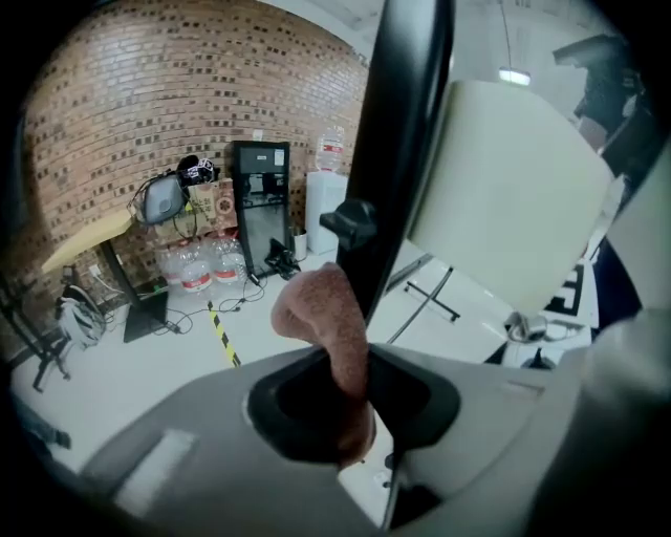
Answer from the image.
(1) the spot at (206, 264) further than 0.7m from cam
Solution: yes
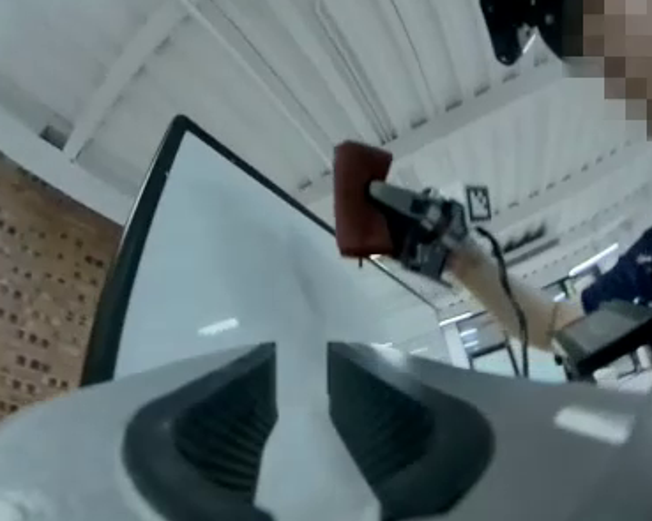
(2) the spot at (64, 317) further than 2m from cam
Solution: no
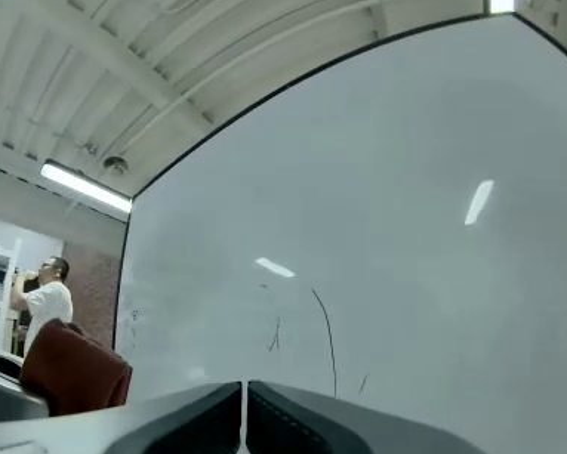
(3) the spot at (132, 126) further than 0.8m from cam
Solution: yes
